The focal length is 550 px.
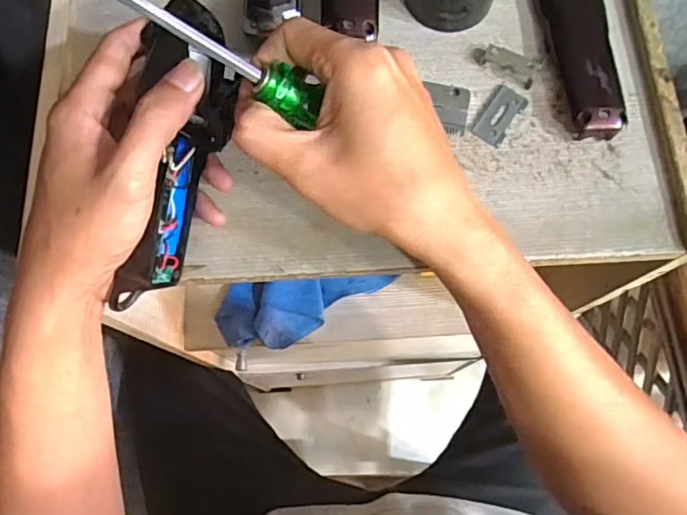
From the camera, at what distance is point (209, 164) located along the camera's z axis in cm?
32.3

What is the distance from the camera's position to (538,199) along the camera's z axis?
33.2cm

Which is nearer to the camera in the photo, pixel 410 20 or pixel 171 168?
pixel 171 168

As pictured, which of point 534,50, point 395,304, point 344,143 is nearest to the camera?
point 344,143

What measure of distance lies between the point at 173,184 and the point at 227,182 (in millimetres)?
35

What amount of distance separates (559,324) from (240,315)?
377mm

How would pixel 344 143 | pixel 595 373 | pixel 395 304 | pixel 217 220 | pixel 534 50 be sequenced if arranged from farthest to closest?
pixel 395 304 > pixel 534 50 > pixel 217 220 > pixel 595 373 > pixel 344 143

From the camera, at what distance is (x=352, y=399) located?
117.2cm

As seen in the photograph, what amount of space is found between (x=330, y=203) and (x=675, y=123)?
0.228 meters

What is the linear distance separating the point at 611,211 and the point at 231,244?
22.8 centimetres

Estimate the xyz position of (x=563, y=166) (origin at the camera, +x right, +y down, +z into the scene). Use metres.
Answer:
(0.135, -0.056, 0.336)

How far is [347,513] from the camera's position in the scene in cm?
56.1

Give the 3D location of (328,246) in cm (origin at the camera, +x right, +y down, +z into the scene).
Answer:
(-0.9, -0.6, 32.8)

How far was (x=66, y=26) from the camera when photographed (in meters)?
0.367

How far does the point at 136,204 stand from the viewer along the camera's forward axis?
26.8 cm

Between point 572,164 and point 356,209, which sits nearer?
point 356,209

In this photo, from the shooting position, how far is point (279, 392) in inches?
45.83

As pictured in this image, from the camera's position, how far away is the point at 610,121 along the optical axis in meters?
0.331

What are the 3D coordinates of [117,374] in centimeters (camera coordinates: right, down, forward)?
(-29.7, 15.4, 72.2)

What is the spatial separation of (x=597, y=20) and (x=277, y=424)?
38.97 inches

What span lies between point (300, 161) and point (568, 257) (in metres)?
0.174

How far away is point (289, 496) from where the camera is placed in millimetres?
640

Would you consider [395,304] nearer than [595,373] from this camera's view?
No
